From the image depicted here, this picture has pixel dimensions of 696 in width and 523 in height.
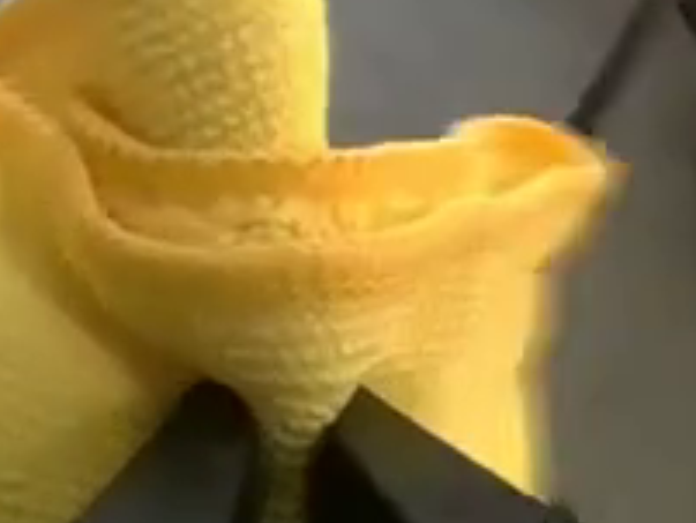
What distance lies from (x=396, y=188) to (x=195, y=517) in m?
0.041

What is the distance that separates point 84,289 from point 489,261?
0.038m

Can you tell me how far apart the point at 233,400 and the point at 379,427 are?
14 millimetres

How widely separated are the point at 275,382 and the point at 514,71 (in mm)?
1947

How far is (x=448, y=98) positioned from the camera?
5.974ft

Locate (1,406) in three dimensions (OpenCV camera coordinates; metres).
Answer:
(-0.032, 0.013, 0.102)

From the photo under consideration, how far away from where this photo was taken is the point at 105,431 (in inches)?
4.03

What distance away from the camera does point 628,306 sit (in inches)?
78.11

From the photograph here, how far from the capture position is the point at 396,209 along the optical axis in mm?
107

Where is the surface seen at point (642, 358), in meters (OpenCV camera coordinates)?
(0.469, 0.157, 1.961)

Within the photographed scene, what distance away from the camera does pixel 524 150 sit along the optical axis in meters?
0.120

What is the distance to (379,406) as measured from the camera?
101 mm

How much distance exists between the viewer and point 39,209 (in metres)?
0.105

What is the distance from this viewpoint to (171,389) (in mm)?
104

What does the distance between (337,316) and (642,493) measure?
180.5 cm

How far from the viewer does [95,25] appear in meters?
0.107

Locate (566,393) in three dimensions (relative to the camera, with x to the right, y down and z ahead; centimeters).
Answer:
(31.3, 19.4, 176.0)

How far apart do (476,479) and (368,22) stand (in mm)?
1700
